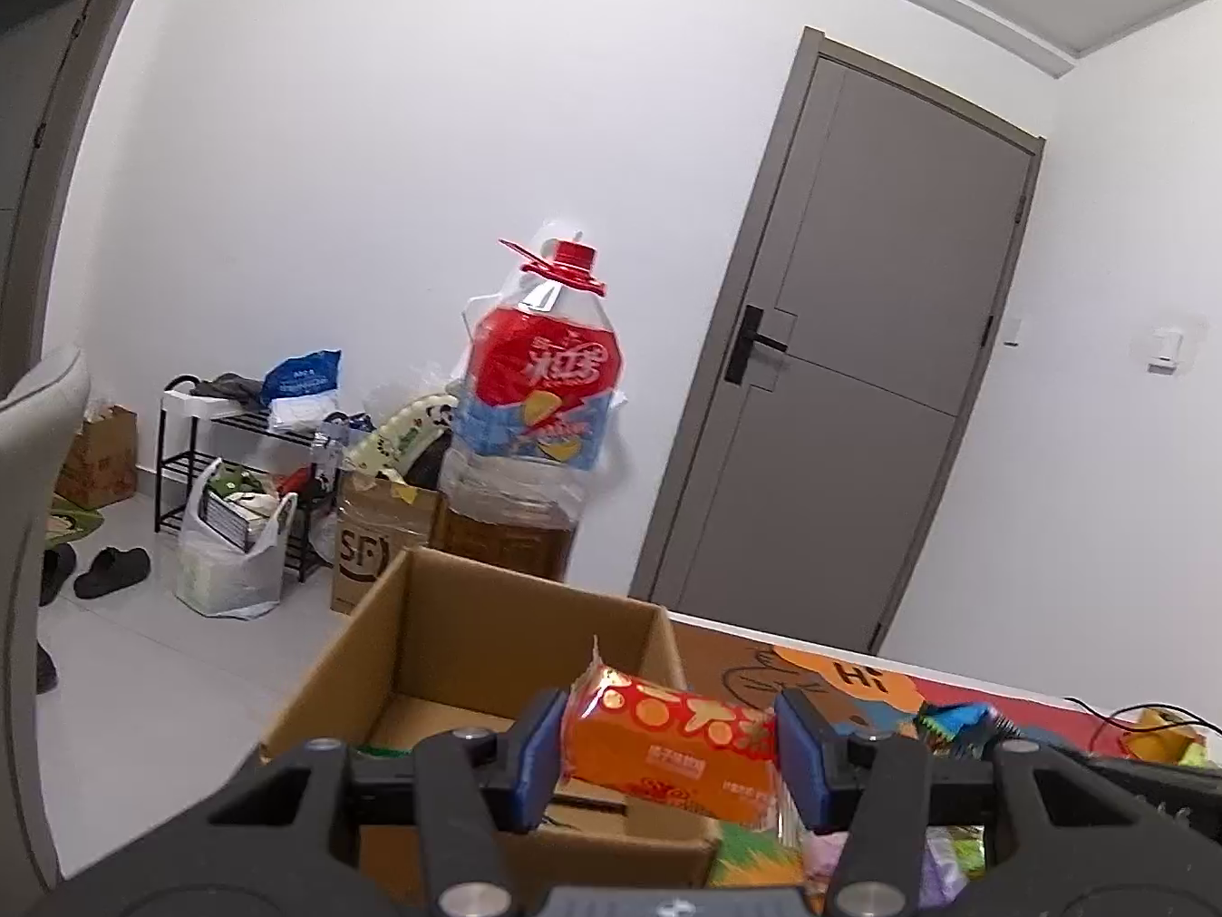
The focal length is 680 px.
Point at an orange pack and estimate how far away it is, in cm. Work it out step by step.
Location: (636, 738)
Endpoints: (656, 801), (690, 694)
Apparent span = √((690 - 656)² + (801 - 694)²) = 112 px
True span ≈ 2.5 cm
Depth = focal length × true span / apparent span = 680 × 2.5 / 112 = 15.2 cm
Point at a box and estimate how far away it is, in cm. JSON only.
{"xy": [445, 644], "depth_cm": 37.3}
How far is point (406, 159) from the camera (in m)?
1.63
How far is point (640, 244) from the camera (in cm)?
177.2
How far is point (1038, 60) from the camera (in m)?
1.58
